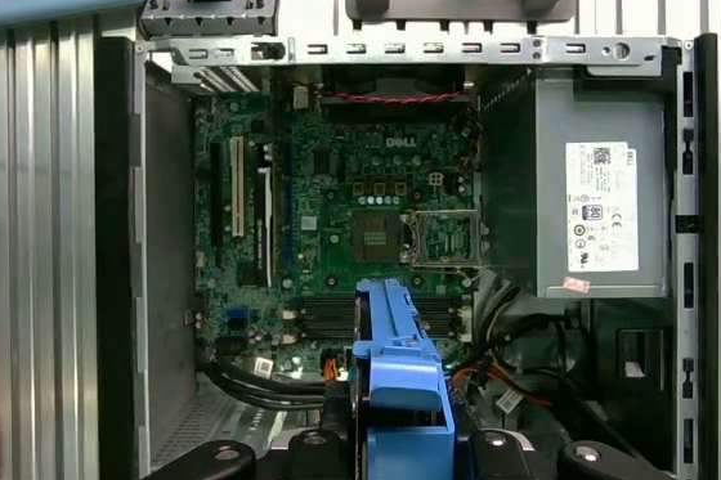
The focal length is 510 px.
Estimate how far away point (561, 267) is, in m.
0.304
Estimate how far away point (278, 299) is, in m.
0.445
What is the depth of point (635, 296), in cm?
30.4
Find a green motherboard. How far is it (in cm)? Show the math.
Position in the image: (314, 206)
Edges: (196, 231), (479, 224)
Apparent size = sqrt((479 - 196)^2 + (231 - 224)^2) = 283 px
Real size: about 24.4 cm
Distance from the camera = focal length * real size / apparent size = 510 * 24.4 / 283 = 44.0 cm
